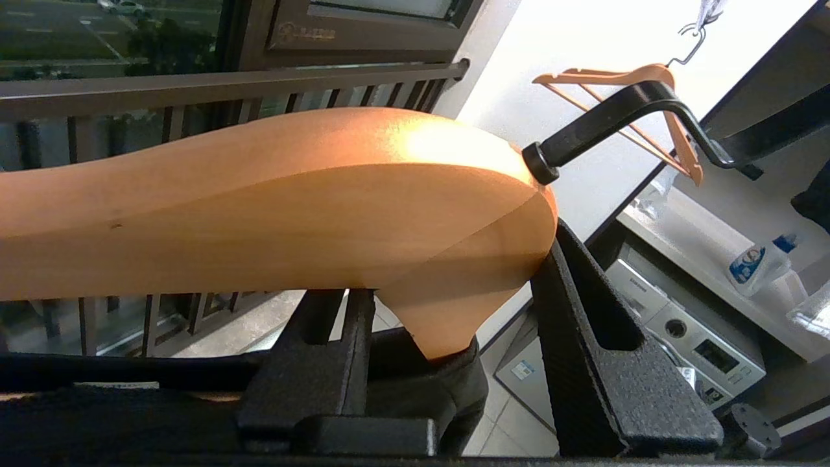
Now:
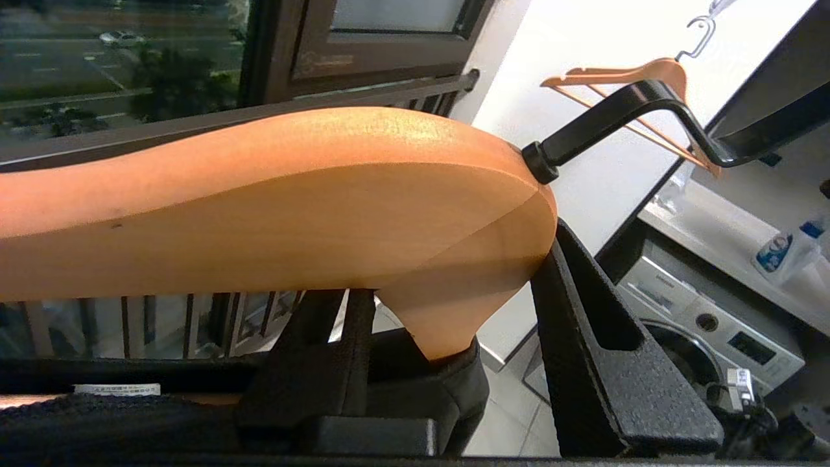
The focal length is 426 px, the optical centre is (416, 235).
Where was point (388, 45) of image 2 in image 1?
[374, 24]
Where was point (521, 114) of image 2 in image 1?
[508, 107]
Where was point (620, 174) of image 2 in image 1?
[602, 175]
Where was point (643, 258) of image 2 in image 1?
[619, 261]
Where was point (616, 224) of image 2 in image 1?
[594, 225]
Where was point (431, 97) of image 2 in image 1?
[418, 82]
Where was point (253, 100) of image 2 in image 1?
[227, 65]
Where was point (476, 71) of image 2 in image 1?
[466, 61]
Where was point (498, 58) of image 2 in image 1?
[490, 49]
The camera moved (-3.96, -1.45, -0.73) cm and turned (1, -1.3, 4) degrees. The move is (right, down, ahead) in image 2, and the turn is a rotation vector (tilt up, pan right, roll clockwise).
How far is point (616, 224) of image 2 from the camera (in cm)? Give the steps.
Match in image 1: (594, 225)
Lens distortion: small
Corrected for the turn = (594, 225) rotated by (-1, 1.3, -4) degrees = (604, 220)
Parallax in x = 604 - 616 = -12 px
Pixels from centre = 604 - 416 = 188 px
Depth = (focal length × move right - pixels from centre × move ahead) / parallax = (426 × (-3.96) - 188 × (-0.73)) / (-12) = (-1686.96 - (-137.24)) / (-12) = -1549.72 / (-12) = 129.1 cm
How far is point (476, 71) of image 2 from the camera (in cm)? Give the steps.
Match in image 1: (466, 61)
Lens distortion: small
Corrected for the turn = (466, 61) rotated by (-1, 1.3, -4) degrees = (463, 66)
Parallax in x = 463 - 476 = -13 px
Pixels from centre = 463 - 416 = 47 px
Depth = (focal length × move right - pixels from centre × move ahead) / parallax = (426 × (-3.96) - 47 × (-0.73)) / (-13) = (-1686.96 - (-34.31)) / (-13) = -1652.65 / (-13) = 127.1 cm
